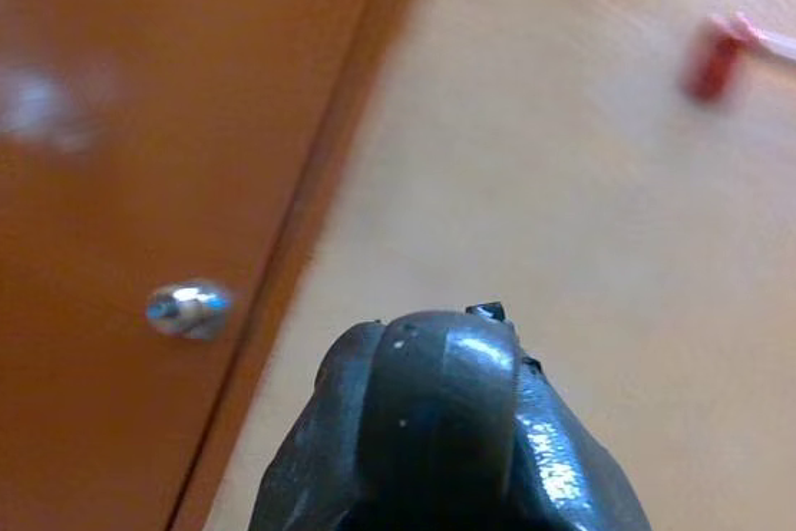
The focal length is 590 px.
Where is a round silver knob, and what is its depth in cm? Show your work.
Location: (190, 309)
Edges: (148, 301), (228, 313)
Size in the image = sqrt((228 - 148)**2 + (313 - 301)**2) = 81 px
True size ~ 7.8 cm
Depth = focal length * true size / size in the image = 590 * 7.8 / 81 = 56.8 cm
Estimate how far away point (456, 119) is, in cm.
50.4
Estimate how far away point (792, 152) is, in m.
0.453
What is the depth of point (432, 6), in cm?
50.9
